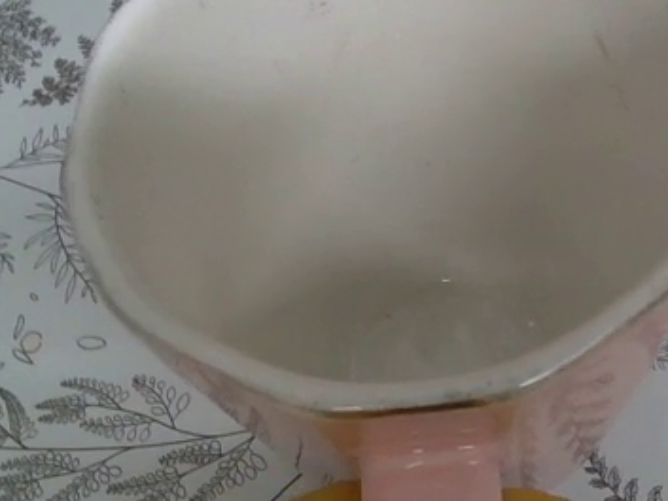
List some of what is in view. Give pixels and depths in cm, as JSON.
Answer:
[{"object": "pink mug", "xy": [402, 172], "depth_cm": 13.8}]

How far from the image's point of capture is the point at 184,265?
10.7 centimetres

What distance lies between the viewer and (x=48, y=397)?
0.199m

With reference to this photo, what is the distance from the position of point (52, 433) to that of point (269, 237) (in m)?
0.100

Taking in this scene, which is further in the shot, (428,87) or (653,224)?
(428,87)

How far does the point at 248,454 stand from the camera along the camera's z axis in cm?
18.3

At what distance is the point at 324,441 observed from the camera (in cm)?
7.8

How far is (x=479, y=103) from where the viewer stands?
0.126 meters

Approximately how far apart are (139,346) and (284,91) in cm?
10.6

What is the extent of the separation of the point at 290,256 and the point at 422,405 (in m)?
0.072

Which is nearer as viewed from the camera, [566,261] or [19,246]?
[566,261]

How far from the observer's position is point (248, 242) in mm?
125

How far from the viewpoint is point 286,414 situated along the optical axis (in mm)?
73

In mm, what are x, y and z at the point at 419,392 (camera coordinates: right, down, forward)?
(8, 13, 67)

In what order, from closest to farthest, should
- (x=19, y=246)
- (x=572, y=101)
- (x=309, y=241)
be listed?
(x=572, y=101) < (x=309, y=241) < (x=19, y=246)

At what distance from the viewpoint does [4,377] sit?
204 mm

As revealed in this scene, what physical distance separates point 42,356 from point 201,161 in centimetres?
11.7

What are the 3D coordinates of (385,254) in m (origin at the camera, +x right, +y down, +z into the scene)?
(0.011, 0.001, 0.149)
